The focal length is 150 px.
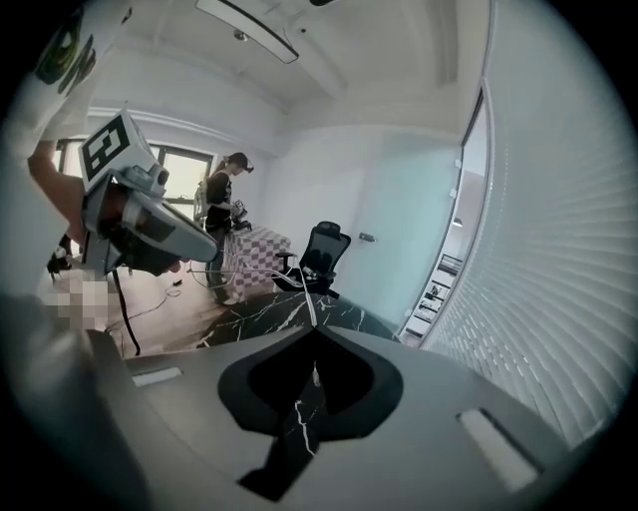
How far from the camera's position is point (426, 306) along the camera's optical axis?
1.723 metres

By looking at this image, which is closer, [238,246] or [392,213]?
[238,246]

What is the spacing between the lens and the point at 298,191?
230.8cm

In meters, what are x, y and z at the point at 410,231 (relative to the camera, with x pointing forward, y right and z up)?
(1.554, 1.050, 0.262)

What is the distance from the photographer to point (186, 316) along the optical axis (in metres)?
1.113

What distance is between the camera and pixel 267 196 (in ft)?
8.846

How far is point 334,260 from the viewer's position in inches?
67.13

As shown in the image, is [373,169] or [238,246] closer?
[238,246]

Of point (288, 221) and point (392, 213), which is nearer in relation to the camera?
point (392, 213)

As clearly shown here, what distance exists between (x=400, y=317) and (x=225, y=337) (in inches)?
76.49

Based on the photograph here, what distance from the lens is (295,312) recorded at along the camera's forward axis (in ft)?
2.105

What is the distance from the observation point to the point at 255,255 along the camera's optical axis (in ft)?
5.090

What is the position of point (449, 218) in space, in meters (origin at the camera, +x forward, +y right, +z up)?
(1.314, 1.430, 0.393)

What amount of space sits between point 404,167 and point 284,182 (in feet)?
6.203

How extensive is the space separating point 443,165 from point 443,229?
74.1cm

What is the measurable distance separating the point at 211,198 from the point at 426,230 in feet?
7.486

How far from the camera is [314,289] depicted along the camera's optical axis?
1.555 metres

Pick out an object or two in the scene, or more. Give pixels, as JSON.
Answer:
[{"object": "thin wire glasses", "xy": [308, 298]}]
